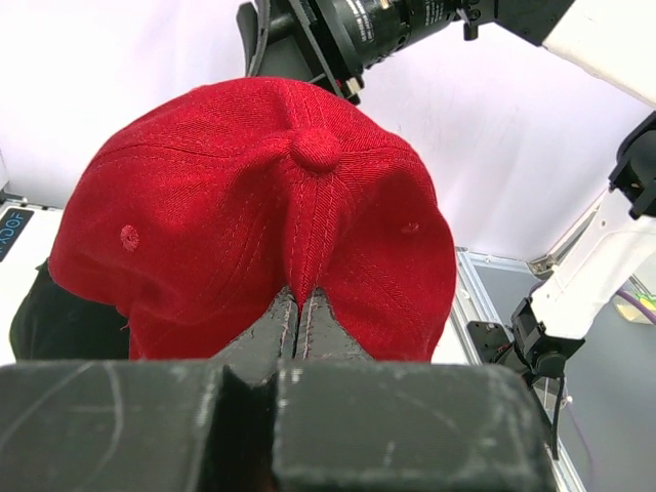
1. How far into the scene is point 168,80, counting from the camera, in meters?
0.550 meters
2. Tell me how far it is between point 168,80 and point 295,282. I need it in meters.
0.529 meters
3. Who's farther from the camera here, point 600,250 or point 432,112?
point 432,112
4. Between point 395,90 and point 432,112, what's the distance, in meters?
0.071 meters
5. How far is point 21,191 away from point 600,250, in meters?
0.818 meters
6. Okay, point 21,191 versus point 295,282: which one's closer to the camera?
point 295,282
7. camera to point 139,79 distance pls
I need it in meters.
0.545 meters
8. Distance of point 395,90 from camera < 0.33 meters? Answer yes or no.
no
